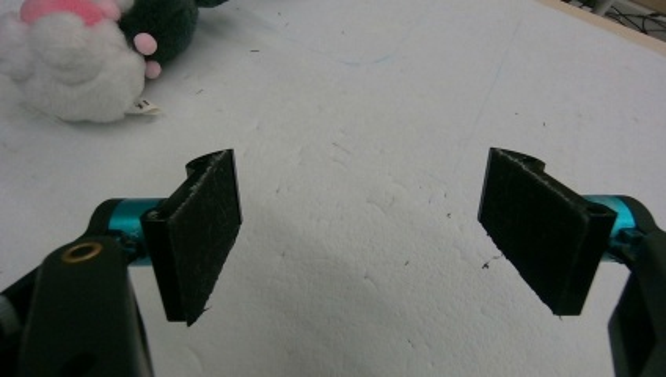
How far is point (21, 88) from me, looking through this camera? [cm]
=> Roughly 15 centimetres.
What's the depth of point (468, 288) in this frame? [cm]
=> About 15 centimetres from the camera.
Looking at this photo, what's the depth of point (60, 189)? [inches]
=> 6 inches or so.
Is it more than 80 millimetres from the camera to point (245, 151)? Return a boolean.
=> True
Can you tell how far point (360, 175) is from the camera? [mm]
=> It's roughly 179 millimetres from the lens.
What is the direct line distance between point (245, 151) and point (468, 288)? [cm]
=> I'd say 13 centimetres.
